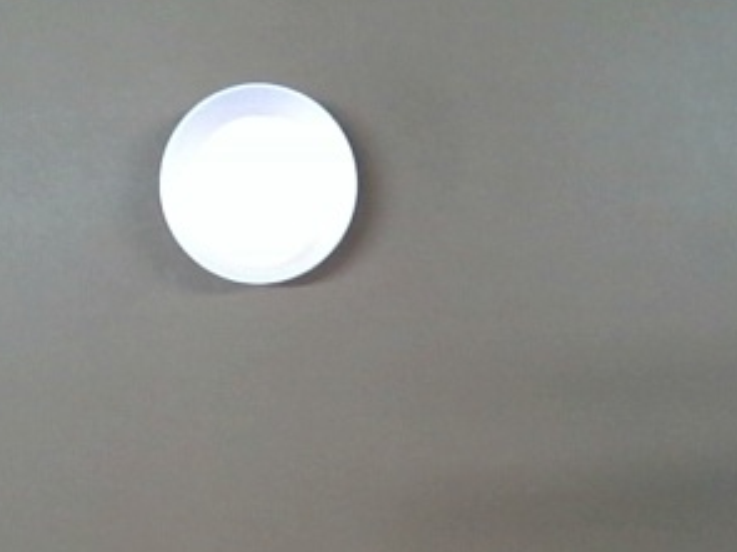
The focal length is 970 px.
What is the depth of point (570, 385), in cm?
64.3
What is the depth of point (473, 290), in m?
0.637
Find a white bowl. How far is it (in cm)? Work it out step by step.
Position in the image: (258, 163)
Edges: (258, 83), (258, 283)
Size in the image = 283 - 83 = 200 px
Actual size ≈ 12.3 cm
Depth = focal length · actual size / size in the image = 970 · 12.3 / 200 = 59.7 cm
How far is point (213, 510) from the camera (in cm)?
66.2
